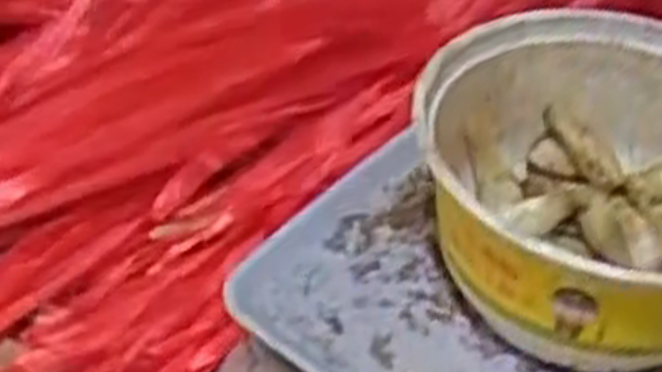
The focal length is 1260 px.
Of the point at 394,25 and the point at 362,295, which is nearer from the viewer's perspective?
the point at 362,295

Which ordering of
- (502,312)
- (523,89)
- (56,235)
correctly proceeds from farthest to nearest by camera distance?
1. (56,235)
2. (523,89)
3. (502,312)

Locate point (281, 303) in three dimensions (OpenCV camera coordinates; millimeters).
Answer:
(-21, 50, 538)

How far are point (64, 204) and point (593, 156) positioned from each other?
281 millimetres

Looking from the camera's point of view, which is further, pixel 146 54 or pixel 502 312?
pixel 146 54

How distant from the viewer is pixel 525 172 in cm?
58.0

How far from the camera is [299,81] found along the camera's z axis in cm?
74.2

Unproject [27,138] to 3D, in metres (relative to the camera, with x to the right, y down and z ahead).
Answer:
(-0.161, -0.025, 0.679)

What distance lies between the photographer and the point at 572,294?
1.535 feet

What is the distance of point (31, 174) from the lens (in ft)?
2.211

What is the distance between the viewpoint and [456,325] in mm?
537

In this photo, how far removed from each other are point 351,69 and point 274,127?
0.072 m

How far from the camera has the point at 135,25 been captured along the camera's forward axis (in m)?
0.688

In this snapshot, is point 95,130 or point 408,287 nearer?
point 408,287

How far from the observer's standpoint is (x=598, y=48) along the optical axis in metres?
0.571

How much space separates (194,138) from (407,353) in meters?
0.217

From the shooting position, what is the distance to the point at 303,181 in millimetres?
695

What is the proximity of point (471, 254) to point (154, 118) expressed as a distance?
23.5 centimetres

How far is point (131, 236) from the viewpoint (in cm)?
67.1

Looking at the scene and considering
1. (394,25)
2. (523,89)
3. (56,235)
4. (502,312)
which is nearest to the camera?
(502,312)

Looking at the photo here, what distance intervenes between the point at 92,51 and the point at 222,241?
12.7 cm

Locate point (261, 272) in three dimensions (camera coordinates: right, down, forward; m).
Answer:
(-0.030, 0.037, 0.541)

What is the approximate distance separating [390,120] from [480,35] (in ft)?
0.652
